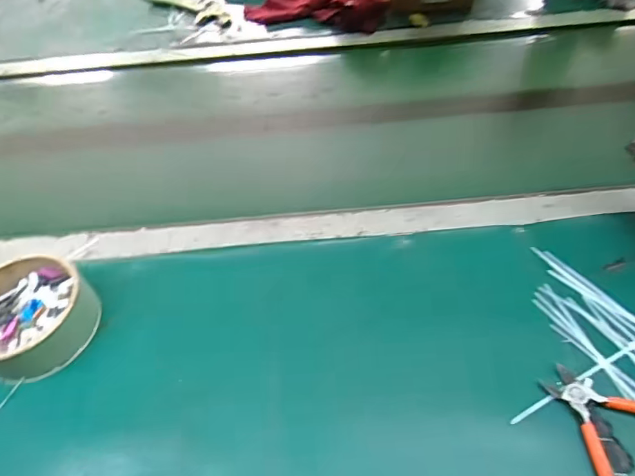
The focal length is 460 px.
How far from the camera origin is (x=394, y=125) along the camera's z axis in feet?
2.641

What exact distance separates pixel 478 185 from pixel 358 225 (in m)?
0.285

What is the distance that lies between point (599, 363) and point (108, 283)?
50.3 centimetres

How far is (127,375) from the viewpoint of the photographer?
44.6cm

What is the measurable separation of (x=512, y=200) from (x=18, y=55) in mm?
927

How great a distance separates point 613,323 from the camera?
454 mm

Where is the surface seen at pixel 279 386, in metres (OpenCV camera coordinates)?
(-0.036, 0.139, 0.429)

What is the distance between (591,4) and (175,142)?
2.685 ft

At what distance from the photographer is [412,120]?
2.589ft

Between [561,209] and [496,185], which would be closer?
[561,209]

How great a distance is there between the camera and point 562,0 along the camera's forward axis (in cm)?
89.3

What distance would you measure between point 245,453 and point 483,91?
629mm

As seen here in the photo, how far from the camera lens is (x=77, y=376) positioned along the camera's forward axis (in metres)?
0.446

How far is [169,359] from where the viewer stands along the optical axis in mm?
454

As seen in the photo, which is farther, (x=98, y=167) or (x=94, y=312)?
(x=98, y=167)

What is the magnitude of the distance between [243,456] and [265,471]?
0.076ft

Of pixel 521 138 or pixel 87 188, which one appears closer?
pixel 521 138

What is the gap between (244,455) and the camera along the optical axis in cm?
39.5

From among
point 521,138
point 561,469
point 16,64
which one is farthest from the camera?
point 16,64

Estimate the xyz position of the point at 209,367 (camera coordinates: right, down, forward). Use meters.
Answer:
(-0.105, 0.126, 0.445)

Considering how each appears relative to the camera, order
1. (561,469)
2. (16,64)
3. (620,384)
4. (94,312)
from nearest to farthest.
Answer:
(561,469)
(620,384)
(94,312)
(16,64)

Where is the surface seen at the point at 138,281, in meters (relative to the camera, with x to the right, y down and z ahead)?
(-0.198, 0.048, 0.503)

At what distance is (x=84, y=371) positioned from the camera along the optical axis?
449mm
